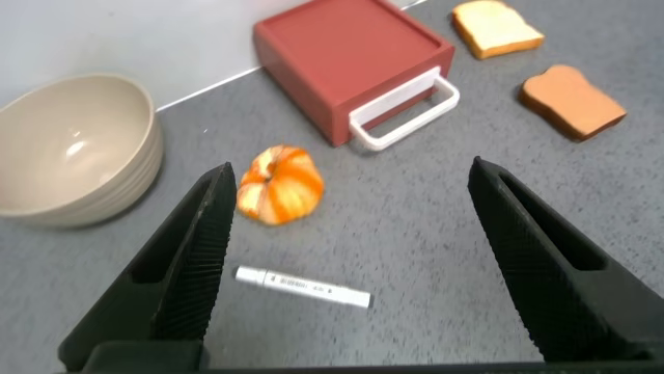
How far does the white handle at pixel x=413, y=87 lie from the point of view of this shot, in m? 0.443 m
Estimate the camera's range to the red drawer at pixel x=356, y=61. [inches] 17.2 in
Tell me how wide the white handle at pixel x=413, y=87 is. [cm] 6.0 cm
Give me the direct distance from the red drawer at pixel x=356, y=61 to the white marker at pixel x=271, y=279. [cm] 29.0 cm
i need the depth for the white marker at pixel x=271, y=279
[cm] 34.8 cm
